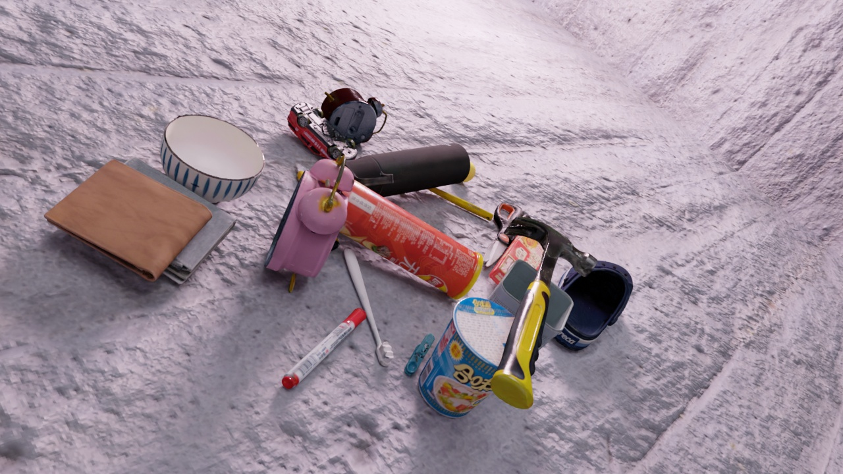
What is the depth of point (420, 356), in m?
0.69
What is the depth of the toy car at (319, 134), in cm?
91.7
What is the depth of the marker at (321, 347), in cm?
63.9
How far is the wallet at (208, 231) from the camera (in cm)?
63.1
